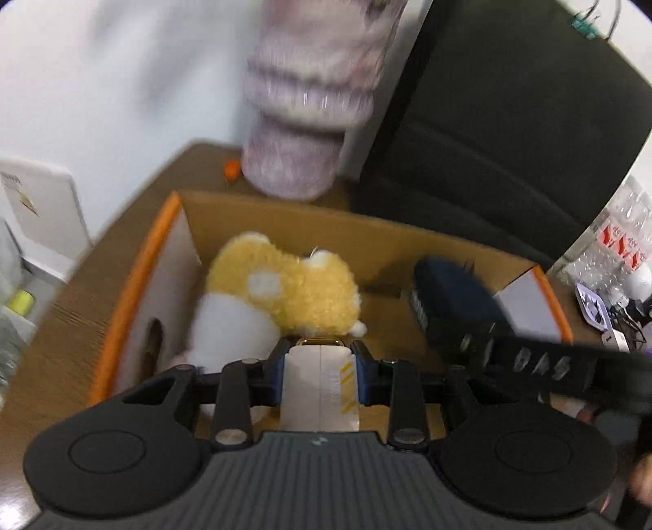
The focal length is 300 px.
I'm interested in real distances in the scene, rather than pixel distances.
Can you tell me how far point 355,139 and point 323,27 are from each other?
19.2 centimetres

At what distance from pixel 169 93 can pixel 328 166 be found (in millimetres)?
273

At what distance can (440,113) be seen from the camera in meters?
0.23

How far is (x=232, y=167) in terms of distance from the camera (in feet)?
1.02

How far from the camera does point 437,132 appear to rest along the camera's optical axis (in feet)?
0.79

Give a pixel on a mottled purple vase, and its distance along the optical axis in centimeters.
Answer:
(310, 106), 22.7 centimeters

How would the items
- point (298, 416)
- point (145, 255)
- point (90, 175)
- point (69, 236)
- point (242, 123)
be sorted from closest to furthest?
point (298, 416), point (145, 255), point (242, 123), point (90, 175), point (69, 236)

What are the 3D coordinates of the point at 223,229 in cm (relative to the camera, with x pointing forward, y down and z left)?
(20.3, -3.0, 6.9)

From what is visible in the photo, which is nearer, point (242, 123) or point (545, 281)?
point (545, 281)

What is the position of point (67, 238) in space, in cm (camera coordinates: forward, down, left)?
(61.9, -9.5, 70.1)

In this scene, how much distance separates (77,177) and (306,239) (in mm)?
596

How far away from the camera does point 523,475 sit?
1.54 inches

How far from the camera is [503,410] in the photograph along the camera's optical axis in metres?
0.06

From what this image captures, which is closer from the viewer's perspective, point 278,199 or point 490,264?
point 490,264

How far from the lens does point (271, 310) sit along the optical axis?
0.529 feet

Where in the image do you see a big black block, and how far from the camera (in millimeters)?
[509,122], 216 millimeters

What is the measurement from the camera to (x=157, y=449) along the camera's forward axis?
4.9 cm

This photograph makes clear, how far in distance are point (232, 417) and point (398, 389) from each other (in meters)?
0.05

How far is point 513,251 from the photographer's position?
307 millimetres
